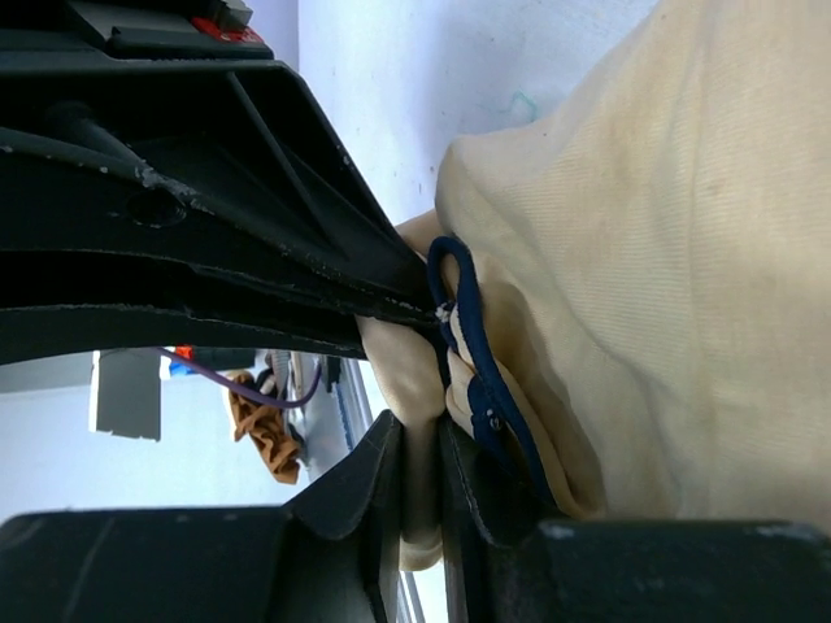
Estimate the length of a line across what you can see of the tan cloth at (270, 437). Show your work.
Actual size: about 15.1 cm
Edges: (229, 398), (298, 463)
Size in pixels = sqrt((298 - 229)^2 + (463 - 398)^2) = 95 px
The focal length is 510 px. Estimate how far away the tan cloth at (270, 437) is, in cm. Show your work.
Distance from the camera = focal length * actual size / size in pixels = 510 * 15.1 / 95 = 81.1 cm
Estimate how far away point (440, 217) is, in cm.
12.7
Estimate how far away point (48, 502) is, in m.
1.70
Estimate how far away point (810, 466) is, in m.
0.06
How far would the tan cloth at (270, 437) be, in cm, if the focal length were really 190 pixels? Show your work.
Distance from the camera = focal length * actual size / size in pixels = 190 * 15.1 / 95 = 30.2 cm
